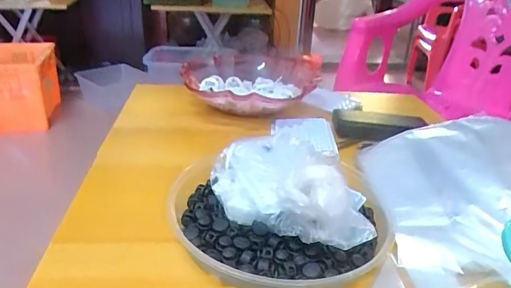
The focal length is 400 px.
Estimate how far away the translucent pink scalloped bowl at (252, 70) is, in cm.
79.4
